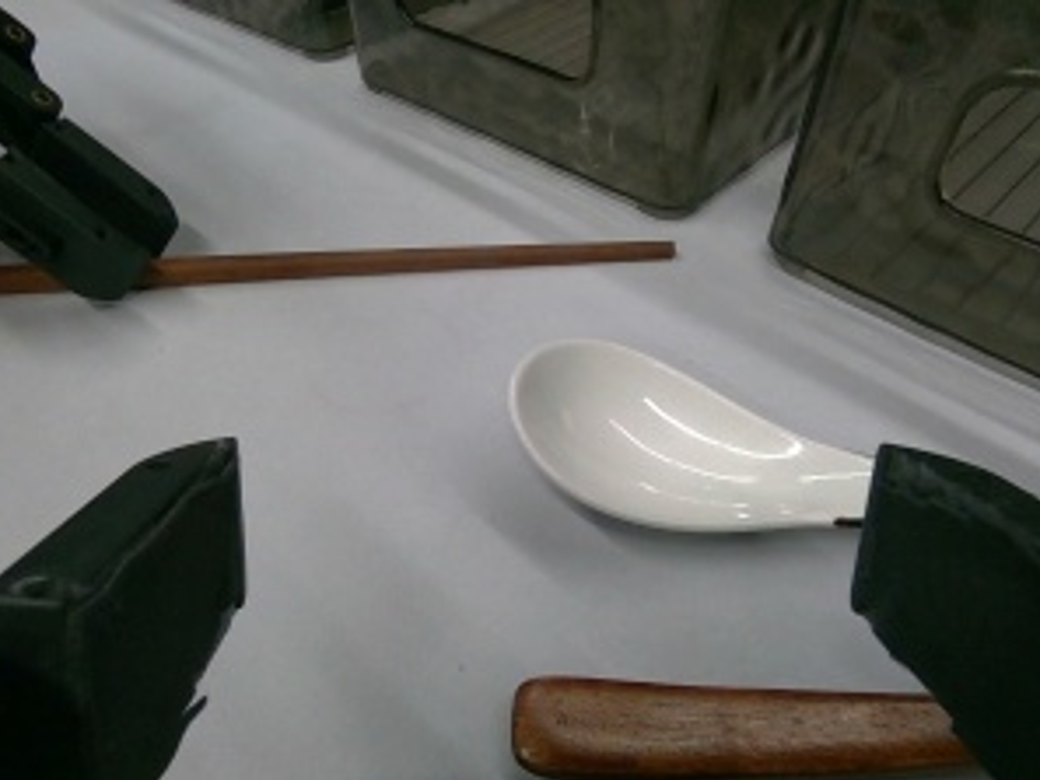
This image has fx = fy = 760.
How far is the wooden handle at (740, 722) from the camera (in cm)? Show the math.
True span ≈ 1.3 cm
Edges: (740, 690), (740, 774)
Span in the image = 774 − 690 = 84 px
Distance from the camera = focal length × true span ÷ span in the image = 760 × 1.3 ÷ 84 = 11.8 cm
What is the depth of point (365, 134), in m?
0.27
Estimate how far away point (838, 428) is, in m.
0.17
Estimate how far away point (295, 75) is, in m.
0.31
